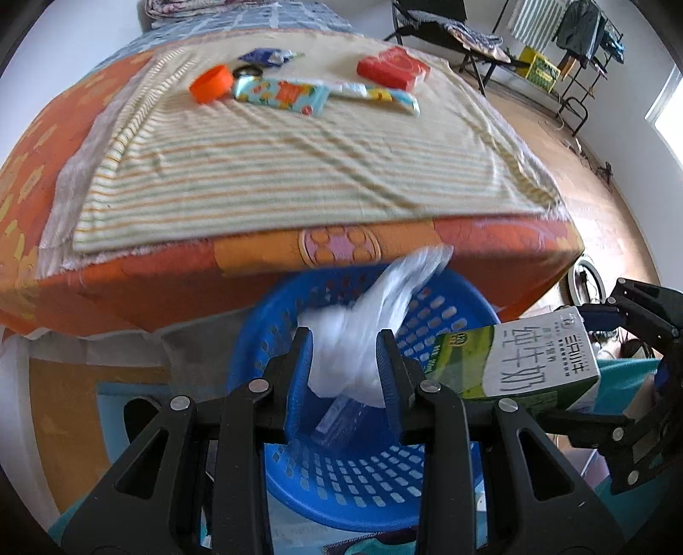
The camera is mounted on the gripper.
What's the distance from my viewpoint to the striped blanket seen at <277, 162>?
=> roughly 18.7 centimetres
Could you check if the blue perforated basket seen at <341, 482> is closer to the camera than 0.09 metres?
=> no
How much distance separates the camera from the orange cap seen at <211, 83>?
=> roughly 18.7 centimetres
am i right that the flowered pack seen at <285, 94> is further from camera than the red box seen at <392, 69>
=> no
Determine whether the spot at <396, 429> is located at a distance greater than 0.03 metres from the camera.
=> yes
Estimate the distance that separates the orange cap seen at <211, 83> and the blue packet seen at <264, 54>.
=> roughly 11.5 centimetres
